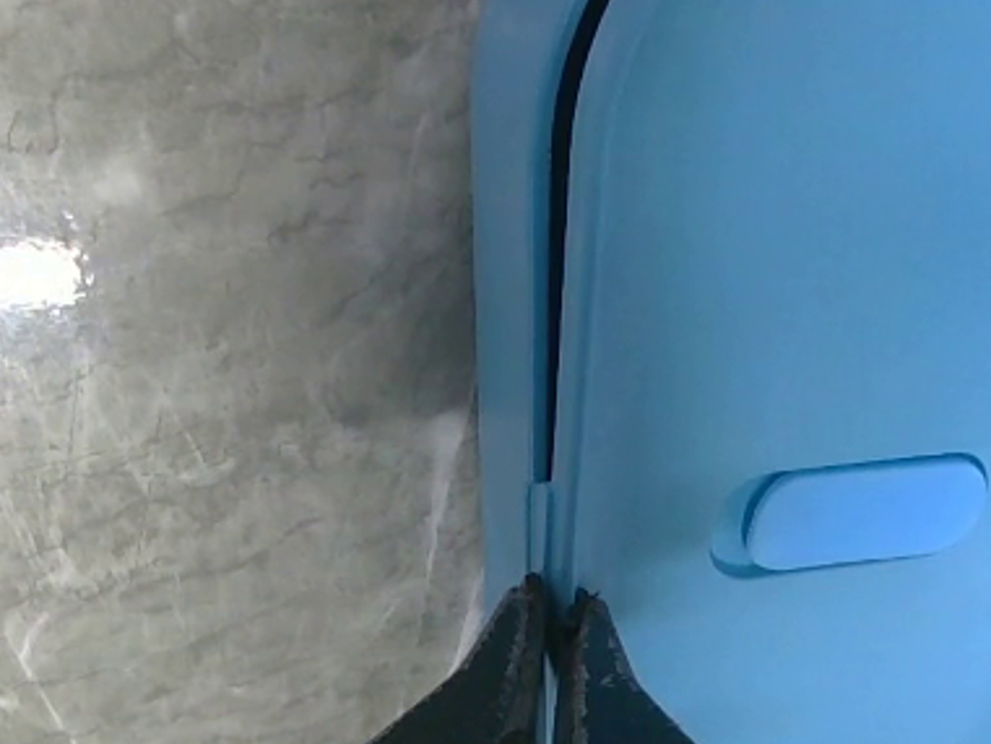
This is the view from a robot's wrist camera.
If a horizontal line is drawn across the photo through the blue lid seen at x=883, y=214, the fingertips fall below it.
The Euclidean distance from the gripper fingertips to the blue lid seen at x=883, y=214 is 7.0 cm.
